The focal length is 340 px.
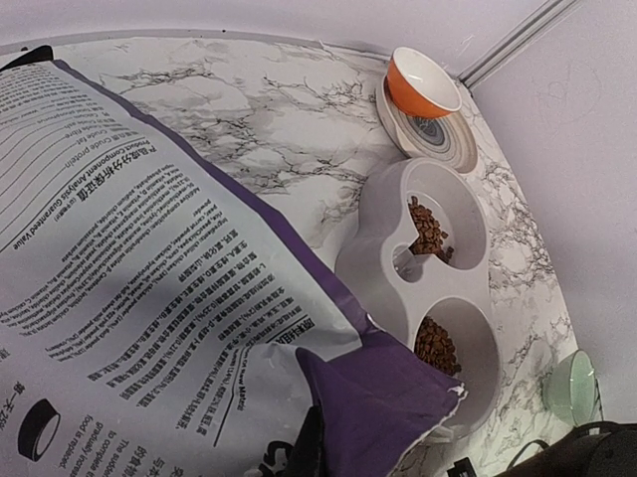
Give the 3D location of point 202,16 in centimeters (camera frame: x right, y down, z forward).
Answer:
(-15.3, -28.6, 33.3)

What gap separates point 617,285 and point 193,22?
2.667 feet

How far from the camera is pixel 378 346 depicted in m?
0.124

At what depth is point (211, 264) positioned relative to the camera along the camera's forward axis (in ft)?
0.410

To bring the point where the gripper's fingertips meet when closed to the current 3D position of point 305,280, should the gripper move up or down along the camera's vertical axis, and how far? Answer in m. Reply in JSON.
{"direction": "up", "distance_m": 0.039}

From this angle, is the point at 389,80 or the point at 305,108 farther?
the point at 389,80

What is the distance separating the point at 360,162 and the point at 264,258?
268 mm

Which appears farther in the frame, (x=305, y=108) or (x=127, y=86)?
(x=305, y=108)

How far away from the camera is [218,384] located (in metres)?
0.107

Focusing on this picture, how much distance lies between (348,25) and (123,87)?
1.115ft

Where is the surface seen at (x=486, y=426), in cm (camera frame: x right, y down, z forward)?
(19.1, 21.5, 32.7)

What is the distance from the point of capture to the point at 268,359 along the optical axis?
0.114m

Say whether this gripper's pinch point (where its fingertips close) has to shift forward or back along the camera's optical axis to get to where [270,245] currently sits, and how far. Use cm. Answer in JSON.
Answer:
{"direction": "forward", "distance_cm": 3.6}

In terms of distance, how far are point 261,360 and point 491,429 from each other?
35.7 cm

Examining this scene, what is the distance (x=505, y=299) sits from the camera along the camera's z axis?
1.367 feet

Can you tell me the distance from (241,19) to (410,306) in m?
0.401

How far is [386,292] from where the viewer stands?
266 mm

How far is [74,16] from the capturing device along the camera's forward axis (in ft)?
0.792

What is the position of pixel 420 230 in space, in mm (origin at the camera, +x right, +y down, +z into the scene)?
(101, -16, 346)

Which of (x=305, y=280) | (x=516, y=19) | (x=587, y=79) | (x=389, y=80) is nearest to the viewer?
(x=305, y=280)

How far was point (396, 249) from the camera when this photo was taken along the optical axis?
11.29 inches

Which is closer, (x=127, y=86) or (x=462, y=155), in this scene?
(x=127, y=86)

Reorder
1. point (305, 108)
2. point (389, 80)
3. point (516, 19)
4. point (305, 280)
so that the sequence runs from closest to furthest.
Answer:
point (305, 280), point (305, 108), point (389, 80), point (516, 19)

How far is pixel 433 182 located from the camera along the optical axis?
0.371 meters

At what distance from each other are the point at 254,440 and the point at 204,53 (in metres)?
0.380

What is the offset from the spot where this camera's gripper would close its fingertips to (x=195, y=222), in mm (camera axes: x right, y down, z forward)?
(-52, -62, 34)

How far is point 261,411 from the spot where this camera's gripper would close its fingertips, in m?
0.021
